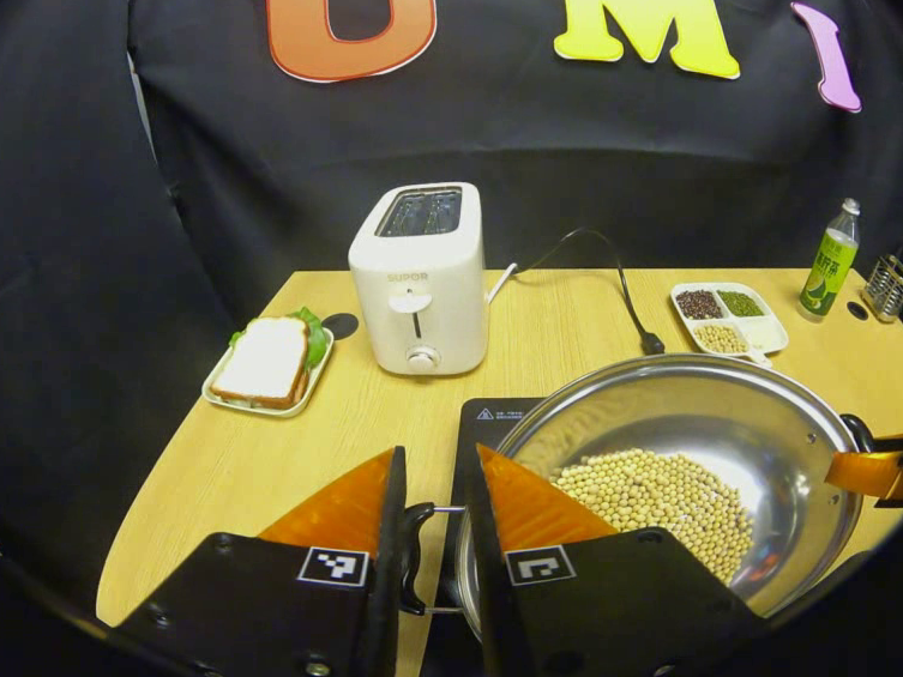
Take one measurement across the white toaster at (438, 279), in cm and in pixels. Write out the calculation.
Physical size ≈ 11.3 cm
Edge pixels: (355, 285), (484, 277)
Size in pixels = √((484 − 355)² + (285 − 277)²) = 129 px
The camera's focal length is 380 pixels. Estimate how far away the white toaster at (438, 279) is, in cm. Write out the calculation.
Depth = focal length × physical size ÷ size in pixels = 380 × 11.3 ÷ 129 = 33.3 cm
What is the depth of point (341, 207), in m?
0.59
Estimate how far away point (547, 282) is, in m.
0.54
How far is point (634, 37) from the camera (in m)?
0.41
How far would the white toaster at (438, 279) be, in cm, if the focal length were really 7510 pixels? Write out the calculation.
Depth = focal length × physical size ÷ size in pixels = 7510 × 11.3 ÷ 129 = 657.9 cm
